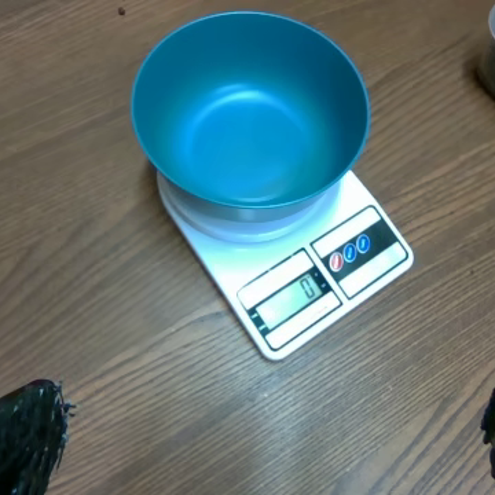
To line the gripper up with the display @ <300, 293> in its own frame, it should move 1.4 cm to the right and 11.4 cm down.
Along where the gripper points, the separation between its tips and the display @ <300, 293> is 23.0 cm.
